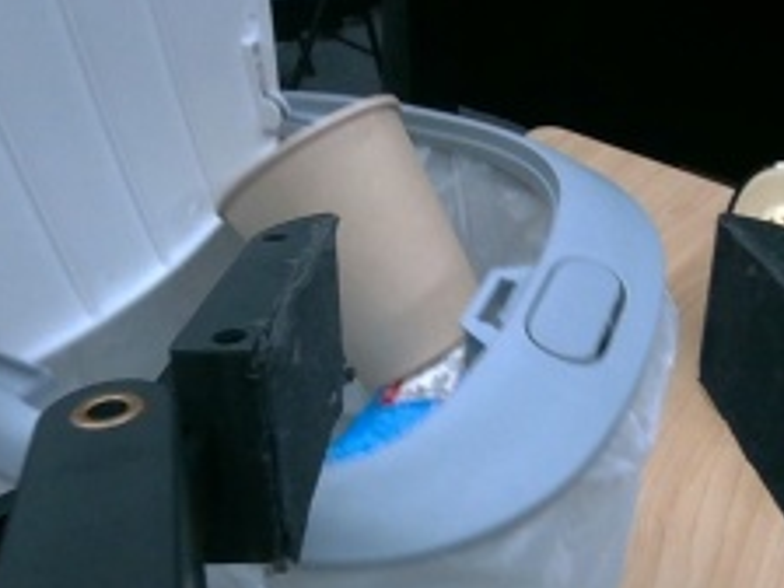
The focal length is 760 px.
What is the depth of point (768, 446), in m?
0.10
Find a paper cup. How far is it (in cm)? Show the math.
Location: (362, 250)
Endpoints: (294, 133), (426, 364)
Size in pixels = sqrt((426 - 294)**2 + (364 - 133)**2) = 266 px
True size ~ 8.5 cm
Distance = focal length * true size / size in pixels = 760 * 8.5 / 266 = 24.3 cm
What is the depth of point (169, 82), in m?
0.25
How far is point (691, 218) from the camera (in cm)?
69.3
